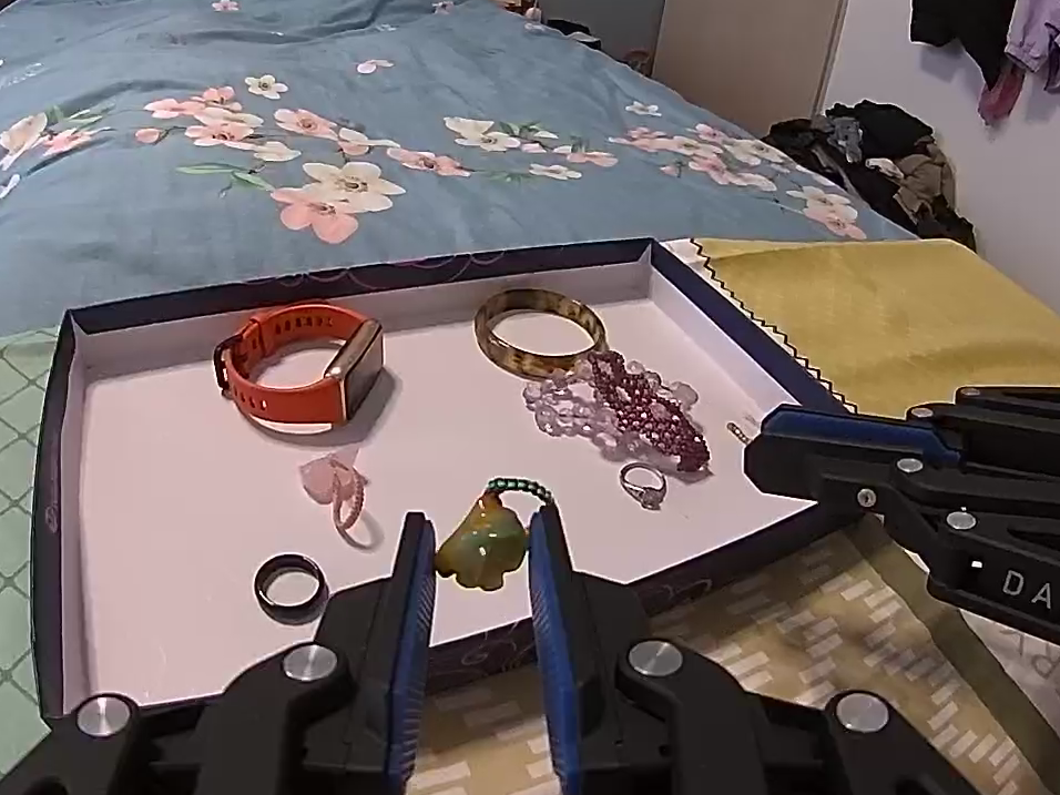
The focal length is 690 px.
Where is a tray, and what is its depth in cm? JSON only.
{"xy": [165, 495], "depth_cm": 22.2}
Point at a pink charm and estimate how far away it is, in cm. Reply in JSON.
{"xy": [332, 480], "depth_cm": 23.1}
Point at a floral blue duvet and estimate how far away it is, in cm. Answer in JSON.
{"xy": [288, 104], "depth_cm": 80.5}
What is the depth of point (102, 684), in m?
0.160
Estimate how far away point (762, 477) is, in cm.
18.2
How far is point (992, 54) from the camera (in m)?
1.135
